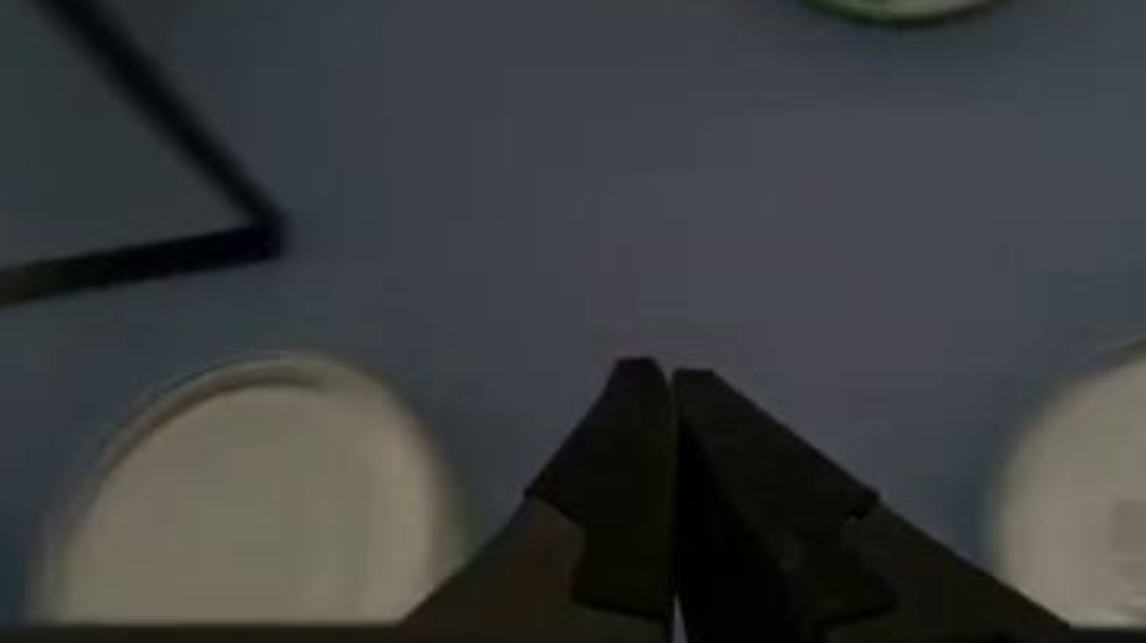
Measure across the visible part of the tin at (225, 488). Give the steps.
True span: about 7.7 cm
Opposite edges: (90, 488), (447, 488)
Span in pixels = 447 - 90 = 357 px
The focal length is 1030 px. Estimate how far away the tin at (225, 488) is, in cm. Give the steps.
Distance from the camera = focal length * true span / span in pixels = 1030 * 7.7 / 357 = 22.2 cm
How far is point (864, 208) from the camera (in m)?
0.250
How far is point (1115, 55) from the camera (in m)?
0.257
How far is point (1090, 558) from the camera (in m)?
0.176
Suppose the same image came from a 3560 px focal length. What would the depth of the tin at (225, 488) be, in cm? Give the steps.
Distance from the camera = focal length * true span / span in pixels = 3560 * 7.7 / 357 = 76.8 cm
